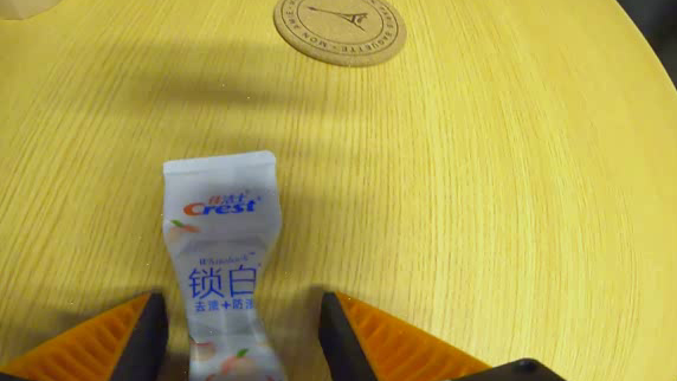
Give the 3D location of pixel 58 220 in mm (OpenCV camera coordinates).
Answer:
(-130, 21, 145)

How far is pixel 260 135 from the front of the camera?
0.617ft

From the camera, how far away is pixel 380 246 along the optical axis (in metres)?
0.18

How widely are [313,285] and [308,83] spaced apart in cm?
12.5

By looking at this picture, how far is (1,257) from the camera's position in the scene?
0.13 meters

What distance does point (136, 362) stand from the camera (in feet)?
0.31

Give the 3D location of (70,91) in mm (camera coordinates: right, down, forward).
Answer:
(-153, -63, 173)

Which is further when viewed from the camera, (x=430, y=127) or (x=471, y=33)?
(x=471, y=33)

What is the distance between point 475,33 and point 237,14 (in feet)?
0.61

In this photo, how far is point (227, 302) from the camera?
0.433 feet

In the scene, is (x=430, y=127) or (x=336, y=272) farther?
(x=430, y=127)

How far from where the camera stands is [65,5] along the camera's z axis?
198mm

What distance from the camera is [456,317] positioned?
0.17 metres

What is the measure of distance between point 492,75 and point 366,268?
17.9 centimetres

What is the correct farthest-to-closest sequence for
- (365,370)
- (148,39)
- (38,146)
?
1. (148,39)
2. (38,146)
3. (365,370)

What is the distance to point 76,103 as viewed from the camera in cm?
17.1

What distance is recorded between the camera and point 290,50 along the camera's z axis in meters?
0.22

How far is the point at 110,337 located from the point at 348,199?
12.4cm

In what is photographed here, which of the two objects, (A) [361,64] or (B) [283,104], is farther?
(A) [361,64]

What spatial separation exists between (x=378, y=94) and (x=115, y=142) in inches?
5.92

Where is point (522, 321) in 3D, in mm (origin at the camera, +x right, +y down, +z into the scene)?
(104, 81, 177)

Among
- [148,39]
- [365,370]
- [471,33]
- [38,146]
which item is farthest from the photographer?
[471,33]

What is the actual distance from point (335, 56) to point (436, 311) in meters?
0.17
